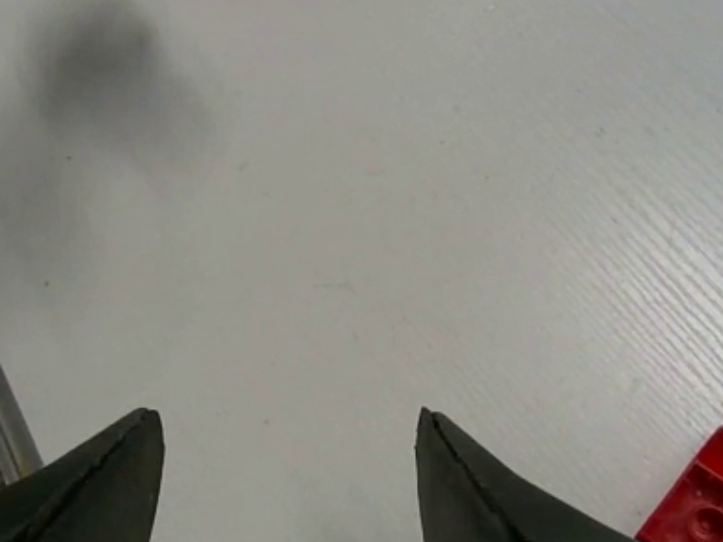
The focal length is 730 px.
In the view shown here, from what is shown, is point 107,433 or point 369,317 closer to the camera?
point 107,433

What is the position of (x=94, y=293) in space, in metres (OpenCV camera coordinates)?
(-0.162, 0.014, 0.434)

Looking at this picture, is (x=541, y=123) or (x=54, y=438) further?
(x=54, y=438)

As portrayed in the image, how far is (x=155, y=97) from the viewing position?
0.46 metres

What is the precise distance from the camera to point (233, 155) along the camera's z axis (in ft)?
1.38

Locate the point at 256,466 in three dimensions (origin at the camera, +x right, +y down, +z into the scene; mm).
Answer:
(-53, 98, 357)

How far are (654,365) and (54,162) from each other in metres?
0.39

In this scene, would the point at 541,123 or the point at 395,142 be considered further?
the point at 395,142

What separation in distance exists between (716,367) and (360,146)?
0.650ft

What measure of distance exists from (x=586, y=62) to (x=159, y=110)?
0.25 metres

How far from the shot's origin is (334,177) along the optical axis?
1.271 ft

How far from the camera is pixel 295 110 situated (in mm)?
411

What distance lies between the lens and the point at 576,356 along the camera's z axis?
312 millimetres

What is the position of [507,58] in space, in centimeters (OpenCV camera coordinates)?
(7.0, -10.1, 36.7)

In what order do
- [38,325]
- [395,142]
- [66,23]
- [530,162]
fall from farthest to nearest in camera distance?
[66,23], [38,325], [395,142], [530,162]

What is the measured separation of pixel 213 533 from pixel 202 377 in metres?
0.08

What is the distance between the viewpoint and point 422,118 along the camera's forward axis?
0.38 metres

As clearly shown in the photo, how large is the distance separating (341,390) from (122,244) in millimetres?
176

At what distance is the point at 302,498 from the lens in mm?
341

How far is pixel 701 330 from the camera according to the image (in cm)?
29.6

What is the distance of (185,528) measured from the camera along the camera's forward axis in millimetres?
363

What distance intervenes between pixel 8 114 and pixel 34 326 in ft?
0.55

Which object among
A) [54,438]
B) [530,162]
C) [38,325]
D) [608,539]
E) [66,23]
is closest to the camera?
[608,539]
